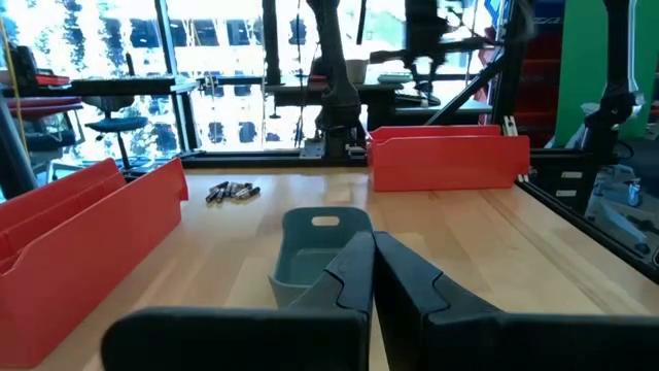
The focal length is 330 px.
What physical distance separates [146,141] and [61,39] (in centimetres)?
108.8

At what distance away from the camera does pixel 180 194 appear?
52.2 cm

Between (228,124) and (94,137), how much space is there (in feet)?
4.263

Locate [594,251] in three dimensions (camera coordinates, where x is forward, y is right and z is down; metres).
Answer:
(0.439, 0.348, 0.084)

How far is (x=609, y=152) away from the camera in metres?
0.766

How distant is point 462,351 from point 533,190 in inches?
27.57

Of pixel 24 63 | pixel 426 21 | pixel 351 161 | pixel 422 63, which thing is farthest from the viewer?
pixel 24 63

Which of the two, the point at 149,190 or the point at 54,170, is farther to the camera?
the point at 54,170

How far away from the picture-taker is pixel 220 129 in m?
3.264

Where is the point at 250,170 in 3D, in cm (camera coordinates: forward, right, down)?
(77.7, -19.0, -4.3)

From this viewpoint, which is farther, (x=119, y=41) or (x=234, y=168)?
(x=119, y=41)

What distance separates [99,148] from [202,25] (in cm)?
157.1

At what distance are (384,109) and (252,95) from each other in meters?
2.342

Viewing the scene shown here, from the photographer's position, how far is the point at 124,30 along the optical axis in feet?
9.618

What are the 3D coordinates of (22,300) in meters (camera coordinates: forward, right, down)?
(0.263, -0.247, 0.088)

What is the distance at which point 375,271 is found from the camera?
0.086 meters

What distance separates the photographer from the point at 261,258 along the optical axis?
44.3 cm

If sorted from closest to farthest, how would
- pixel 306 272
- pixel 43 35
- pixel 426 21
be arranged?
1. pixel 306 272
2. pixel 426 21
3. pixel 43 35

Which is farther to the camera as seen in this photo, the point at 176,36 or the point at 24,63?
the point at 176,36

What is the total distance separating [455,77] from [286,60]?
8.144 feet

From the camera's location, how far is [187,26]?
116.17 inches

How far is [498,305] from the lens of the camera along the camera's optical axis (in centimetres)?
34.8

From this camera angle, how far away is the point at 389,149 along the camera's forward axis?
1.926 ft
